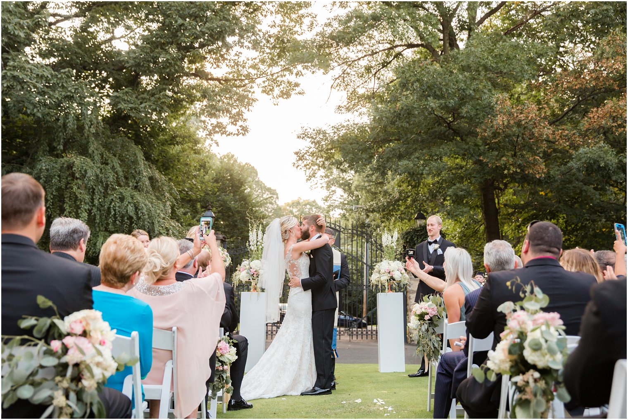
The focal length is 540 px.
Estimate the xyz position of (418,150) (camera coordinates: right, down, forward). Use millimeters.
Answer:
(3045, -1731, 15680)

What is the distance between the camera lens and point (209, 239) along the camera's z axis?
457cm

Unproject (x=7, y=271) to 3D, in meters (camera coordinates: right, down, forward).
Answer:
(-1.38, 0.28, 2.42)

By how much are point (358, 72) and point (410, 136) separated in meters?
4.05

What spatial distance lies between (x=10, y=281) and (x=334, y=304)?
17.0 ft

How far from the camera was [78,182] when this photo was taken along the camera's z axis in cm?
1370

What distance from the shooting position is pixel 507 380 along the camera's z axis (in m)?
3.18

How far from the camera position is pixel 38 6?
47.4 feet

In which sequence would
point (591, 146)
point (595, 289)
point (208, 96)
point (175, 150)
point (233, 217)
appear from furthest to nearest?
point (233, 217), point (175, 150), point (208, 96), point (591, 146), point (595, 289)

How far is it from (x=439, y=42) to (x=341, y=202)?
22.6 meters

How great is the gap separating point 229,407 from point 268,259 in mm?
2084

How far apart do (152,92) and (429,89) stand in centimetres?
779

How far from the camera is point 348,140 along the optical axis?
57.8 feet

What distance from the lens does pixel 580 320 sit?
10.5ft

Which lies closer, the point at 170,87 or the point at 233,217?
the point at 170,87

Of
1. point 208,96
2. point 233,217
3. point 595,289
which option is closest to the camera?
point 595,289

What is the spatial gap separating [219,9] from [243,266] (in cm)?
1008

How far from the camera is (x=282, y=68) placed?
59.9 ft

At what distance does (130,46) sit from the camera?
15.2 m

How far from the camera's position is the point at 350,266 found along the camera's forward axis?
2703 cm

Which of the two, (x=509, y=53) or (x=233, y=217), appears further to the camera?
(x=233, y=217)

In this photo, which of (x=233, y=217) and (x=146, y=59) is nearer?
(x=146, y=59)

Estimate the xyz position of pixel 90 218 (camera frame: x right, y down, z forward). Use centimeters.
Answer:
(-593, 21, 1427)
